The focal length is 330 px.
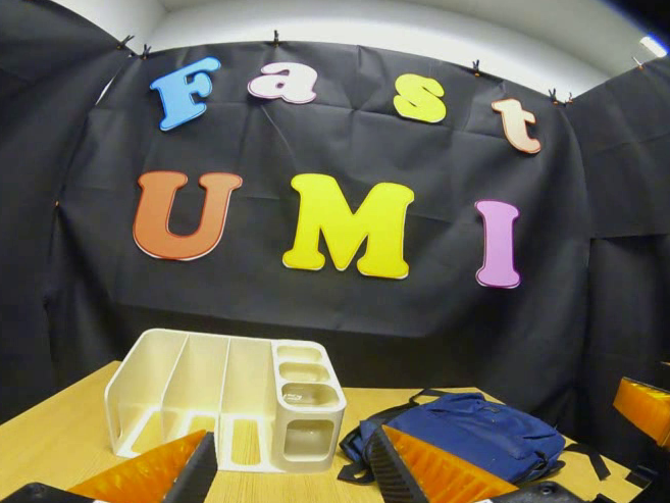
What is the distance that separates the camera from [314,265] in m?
0.87

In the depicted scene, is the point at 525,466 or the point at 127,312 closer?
the point at 525,466

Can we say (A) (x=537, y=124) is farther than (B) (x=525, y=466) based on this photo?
Yes

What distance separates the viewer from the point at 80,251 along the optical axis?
743 mm

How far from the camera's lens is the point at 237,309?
0.81 m

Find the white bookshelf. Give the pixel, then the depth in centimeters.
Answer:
(224, 403), 54.7 centimeters

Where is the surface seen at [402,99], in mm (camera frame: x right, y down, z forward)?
(235, -580, 956)

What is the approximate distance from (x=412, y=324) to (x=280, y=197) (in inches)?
21.36

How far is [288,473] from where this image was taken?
365mm

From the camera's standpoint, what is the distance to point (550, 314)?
2.656ft

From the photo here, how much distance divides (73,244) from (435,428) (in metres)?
1.08

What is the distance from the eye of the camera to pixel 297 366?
1.688ft

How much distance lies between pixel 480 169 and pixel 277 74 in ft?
2.45

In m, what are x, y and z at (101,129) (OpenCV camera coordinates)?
(-0.755, -0.521, 0.816)

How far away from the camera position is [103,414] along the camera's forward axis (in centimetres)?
41.3

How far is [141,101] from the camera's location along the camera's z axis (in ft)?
2.89

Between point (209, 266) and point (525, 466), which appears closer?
point (525, 466)

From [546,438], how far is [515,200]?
76.1 cm
